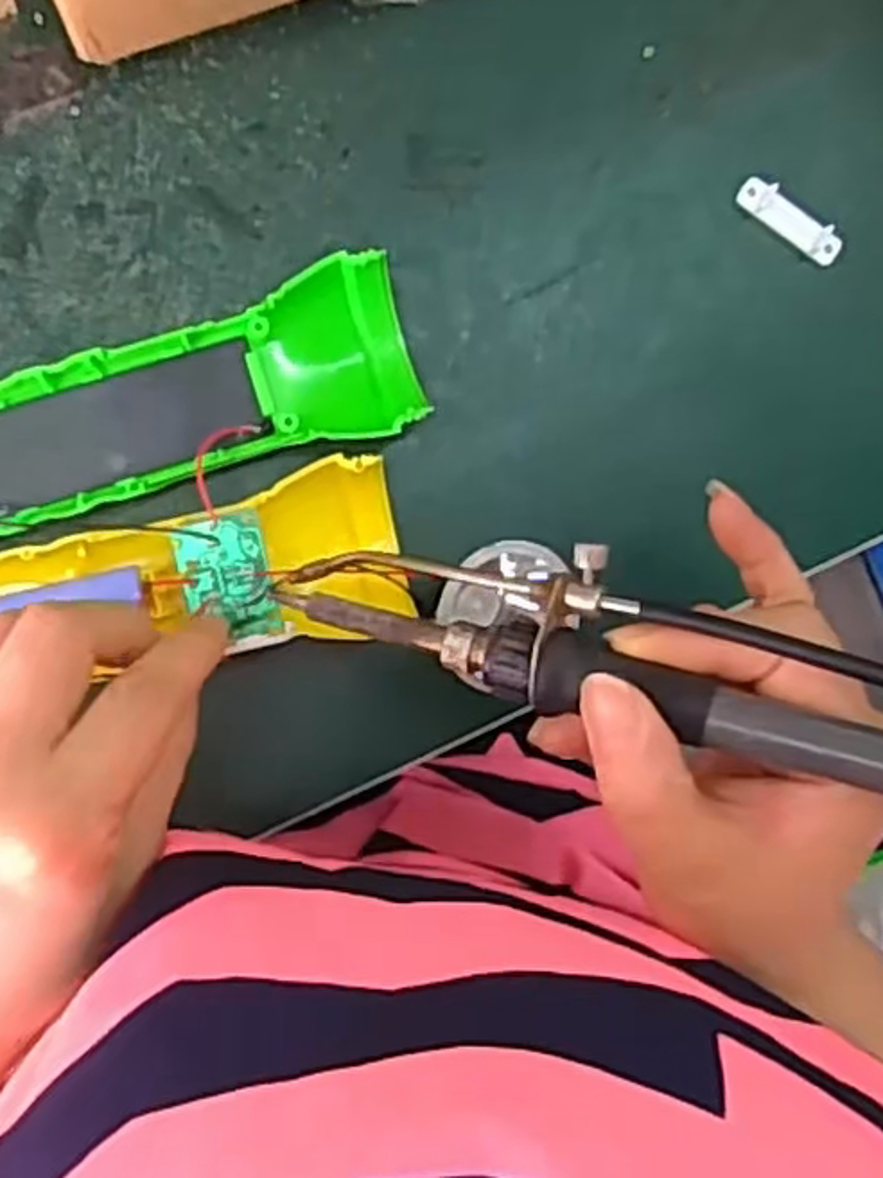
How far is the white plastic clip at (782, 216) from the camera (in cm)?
36.0
